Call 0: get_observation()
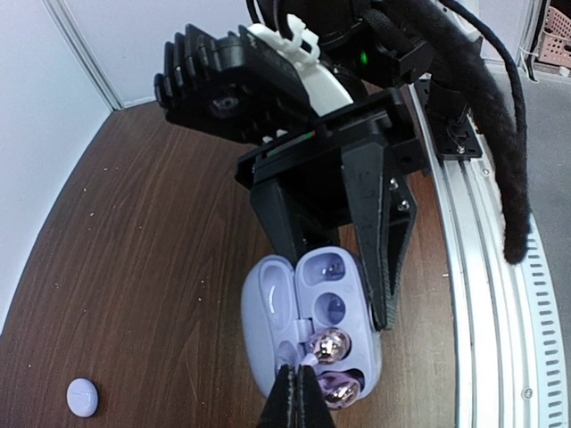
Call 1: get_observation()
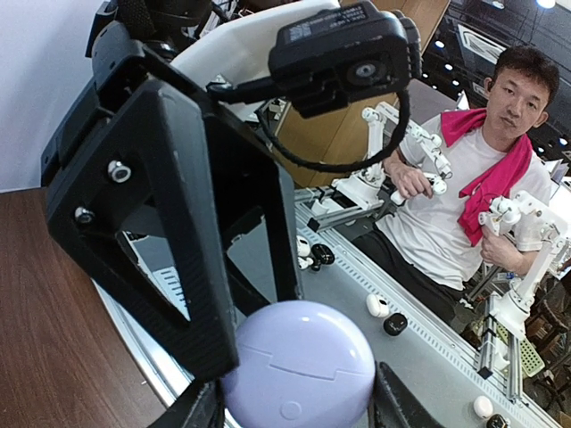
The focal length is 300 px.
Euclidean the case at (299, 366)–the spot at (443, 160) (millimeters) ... 836
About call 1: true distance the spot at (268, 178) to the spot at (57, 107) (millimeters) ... 544
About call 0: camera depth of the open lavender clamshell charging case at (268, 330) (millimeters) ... 105
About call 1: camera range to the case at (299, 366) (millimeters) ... 79
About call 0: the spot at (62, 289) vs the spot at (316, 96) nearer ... spot at (316, 96)
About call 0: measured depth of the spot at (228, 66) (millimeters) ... 73
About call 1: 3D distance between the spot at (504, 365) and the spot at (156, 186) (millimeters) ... 817
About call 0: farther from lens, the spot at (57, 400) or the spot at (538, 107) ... spot at (538, 107)
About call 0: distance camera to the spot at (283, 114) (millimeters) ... 103
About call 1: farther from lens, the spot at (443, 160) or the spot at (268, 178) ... spot at (443, 160)
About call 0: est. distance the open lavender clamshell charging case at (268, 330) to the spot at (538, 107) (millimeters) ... 589
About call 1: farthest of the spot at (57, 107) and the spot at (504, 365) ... spot at (504, 365)
